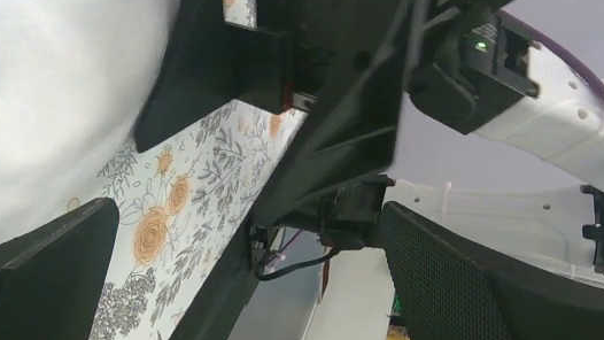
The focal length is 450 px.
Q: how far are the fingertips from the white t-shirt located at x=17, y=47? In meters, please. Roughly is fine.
It's 0.11 m.
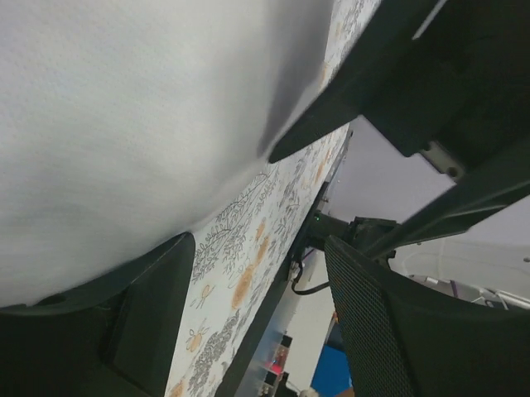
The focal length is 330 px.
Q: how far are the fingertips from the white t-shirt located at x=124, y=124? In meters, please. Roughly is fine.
It's 0.08 m.
